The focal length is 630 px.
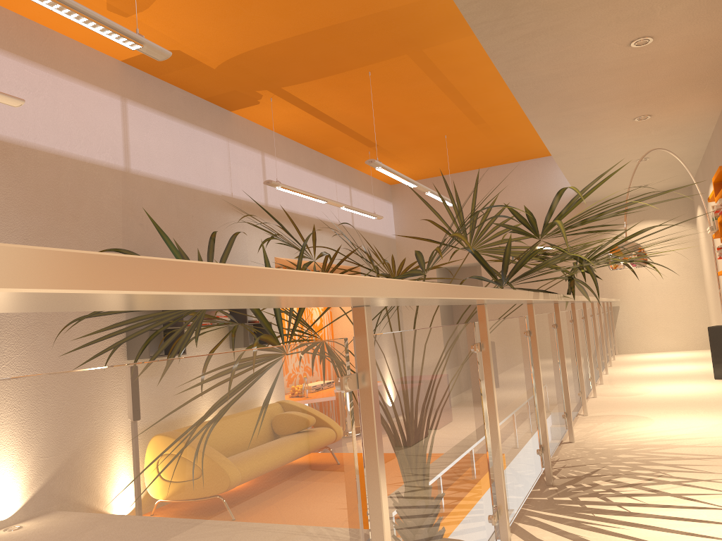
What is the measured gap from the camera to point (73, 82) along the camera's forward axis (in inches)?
210

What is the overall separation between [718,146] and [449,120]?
3.28 meters

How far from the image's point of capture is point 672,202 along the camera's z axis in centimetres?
1009

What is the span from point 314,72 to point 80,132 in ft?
7.89

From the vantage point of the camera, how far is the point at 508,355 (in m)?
2.56

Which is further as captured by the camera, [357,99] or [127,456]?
[357,99]

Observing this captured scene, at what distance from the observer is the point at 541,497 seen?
2795 mm

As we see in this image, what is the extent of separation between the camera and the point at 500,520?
207cm

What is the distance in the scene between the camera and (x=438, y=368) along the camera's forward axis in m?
1.71

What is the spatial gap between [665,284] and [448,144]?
4.19 m

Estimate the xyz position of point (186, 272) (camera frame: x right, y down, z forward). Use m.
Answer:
(-0.15, 0.00, 0.53)

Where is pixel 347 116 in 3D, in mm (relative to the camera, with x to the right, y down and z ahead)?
(-166, -1966, 7979)

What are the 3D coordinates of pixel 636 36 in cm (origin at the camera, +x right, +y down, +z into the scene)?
(185, -157, 419)

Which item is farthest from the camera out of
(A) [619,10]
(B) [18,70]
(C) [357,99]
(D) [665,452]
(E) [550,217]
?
(C) [357,99]

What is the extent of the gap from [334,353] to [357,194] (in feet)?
31.4

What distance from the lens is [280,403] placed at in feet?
3.19

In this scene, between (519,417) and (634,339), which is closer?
(519,417)

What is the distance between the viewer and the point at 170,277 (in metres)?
0.51

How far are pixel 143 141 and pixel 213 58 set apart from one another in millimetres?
1049

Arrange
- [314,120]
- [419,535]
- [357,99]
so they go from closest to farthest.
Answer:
[419,535]
[357,99]
[314,120]

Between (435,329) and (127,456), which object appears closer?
(127,456)

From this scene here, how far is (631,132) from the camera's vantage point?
6.52 m

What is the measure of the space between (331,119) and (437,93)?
1430 mm
